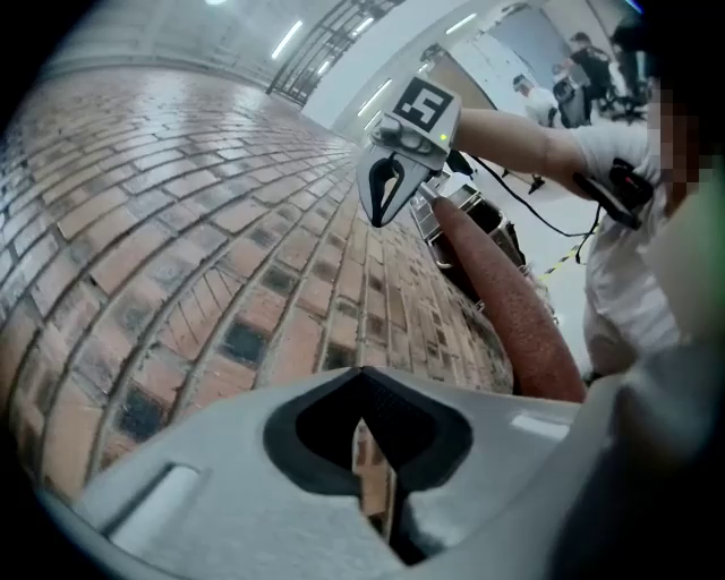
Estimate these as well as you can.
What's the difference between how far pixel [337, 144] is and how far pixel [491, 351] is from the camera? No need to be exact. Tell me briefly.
Pixel [337, 144] sits 780 mm further back.

